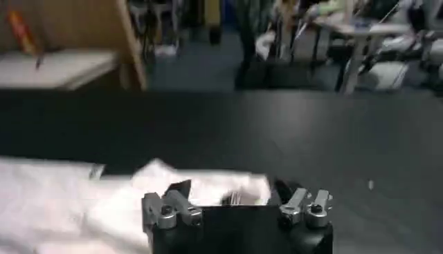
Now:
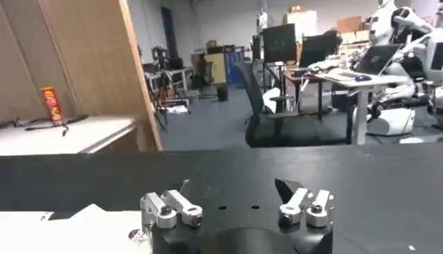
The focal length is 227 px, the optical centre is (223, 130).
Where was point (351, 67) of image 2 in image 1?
[352, 14]
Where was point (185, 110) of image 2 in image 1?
[174, 52]
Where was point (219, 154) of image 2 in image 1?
[202, 95]
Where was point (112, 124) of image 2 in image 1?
[92, 58]
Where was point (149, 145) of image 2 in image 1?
[132, 83]
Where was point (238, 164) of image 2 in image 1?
[221, 105]
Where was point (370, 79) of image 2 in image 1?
[370, 27]
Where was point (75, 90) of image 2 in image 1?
[47, 18]
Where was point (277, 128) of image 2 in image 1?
[267, 75]
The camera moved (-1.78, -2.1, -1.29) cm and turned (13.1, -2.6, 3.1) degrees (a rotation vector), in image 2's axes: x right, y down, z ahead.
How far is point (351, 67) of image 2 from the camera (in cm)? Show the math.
Match in image 1: (352, 14)
Lens distortion: small
With the camera's turn undone = (352, 14) rotated by (-13.1, 2.6, -3.1) degrees = (349, 65)
Disparity in x = 349 − 351 = -2 px, too small to triangulate
Depth by eye ≈ 194.4 cm
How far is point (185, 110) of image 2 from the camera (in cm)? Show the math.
Match in image 1: (174, 52)
Lens distortion: small
With the camera's turn undone = (174, 52) rotated by (-13.1, 2.6, -3.1) degrees = (184, 109)
Disparity in x = 184 − 185 = -1 px, too small to triangulate
Depth by eye ≈ 475.2 cm
